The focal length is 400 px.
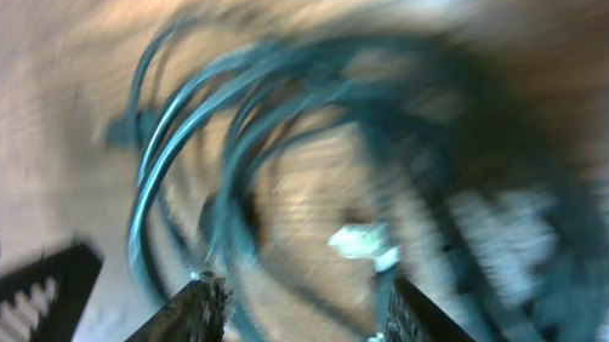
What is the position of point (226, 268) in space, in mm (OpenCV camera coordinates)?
(-36, 45, 184)

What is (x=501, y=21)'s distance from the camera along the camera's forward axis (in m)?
0.087

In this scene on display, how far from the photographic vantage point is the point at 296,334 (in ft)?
0.578

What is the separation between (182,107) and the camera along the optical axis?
0.507 feet

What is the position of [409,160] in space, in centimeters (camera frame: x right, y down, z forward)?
(3.0, -0.3, 11.3)

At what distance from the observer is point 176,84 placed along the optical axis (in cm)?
15.1

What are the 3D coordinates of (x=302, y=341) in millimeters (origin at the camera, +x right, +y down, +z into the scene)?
(-1, 74, 176)

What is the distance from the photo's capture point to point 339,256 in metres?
0.143

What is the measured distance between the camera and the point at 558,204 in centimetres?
9.7

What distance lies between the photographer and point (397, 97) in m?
0.107

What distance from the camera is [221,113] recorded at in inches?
5.71

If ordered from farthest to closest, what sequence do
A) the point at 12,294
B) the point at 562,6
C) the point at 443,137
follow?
1. the point at 12,294
2. the point at 443,137
3. the point at 562,6

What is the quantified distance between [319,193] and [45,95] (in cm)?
16.7

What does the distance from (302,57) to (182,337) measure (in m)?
0.082

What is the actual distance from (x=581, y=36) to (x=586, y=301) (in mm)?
69

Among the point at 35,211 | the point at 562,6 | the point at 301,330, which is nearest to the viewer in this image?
the point at 562,6

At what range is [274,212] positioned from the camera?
0.497ft

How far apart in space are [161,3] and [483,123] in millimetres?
115

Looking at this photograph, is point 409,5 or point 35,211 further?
point 35,211

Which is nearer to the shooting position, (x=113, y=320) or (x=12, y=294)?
(x=12, y=294)

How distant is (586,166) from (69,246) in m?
0.176

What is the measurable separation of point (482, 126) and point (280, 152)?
2.60 inches

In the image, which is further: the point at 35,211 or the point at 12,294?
the point at 35,211
